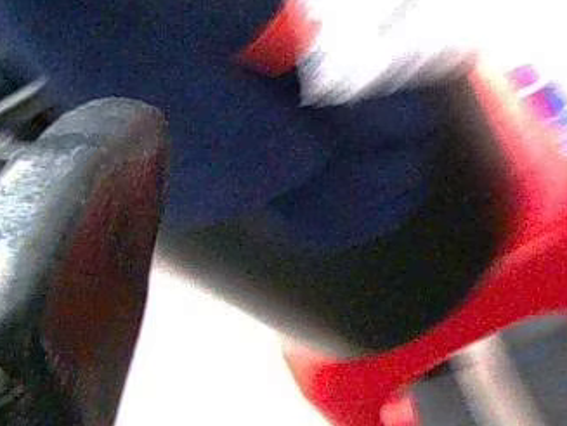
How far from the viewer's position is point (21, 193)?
0.069 meters

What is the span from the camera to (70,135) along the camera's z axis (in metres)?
0.079

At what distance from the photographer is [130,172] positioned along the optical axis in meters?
0.080

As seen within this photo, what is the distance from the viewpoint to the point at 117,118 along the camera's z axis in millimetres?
85

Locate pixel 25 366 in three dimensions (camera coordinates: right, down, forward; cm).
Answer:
(-2.1, 1.2, 6.1)

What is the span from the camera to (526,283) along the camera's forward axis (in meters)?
0.476

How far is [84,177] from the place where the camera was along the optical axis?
0.232ft

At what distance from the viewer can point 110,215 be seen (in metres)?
0.073

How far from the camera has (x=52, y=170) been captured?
0.071 meters

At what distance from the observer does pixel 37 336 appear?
6.1 centimetres
